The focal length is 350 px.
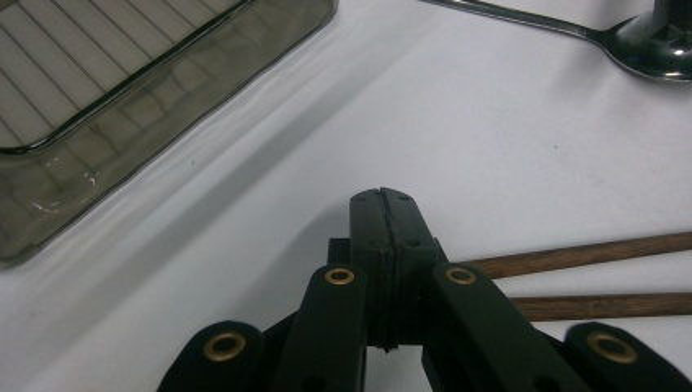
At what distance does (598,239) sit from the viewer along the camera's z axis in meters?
0.11

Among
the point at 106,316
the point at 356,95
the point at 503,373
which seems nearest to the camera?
the point at 503,373

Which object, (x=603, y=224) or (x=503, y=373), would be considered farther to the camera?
(x=603, y=224)

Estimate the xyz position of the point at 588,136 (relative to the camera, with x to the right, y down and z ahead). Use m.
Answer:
(0.088, -0.021, 0.126)

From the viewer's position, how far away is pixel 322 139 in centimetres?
12.5

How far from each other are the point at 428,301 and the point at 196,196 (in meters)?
0.09

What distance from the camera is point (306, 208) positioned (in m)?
0.12

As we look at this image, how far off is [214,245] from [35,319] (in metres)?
0.06

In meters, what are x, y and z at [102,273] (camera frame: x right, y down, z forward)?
(-0.076, 0.025, 0.110)

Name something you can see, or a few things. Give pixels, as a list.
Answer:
- metal spoon (652, 41)

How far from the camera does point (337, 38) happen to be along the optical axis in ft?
0.46

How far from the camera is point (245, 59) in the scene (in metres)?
0.12

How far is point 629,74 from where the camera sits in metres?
0.14

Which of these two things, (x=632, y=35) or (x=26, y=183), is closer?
(x=26, y=183)

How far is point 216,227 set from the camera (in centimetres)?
11.4

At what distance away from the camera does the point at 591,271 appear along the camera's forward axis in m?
0.11

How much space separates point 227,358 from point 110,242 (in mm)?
86
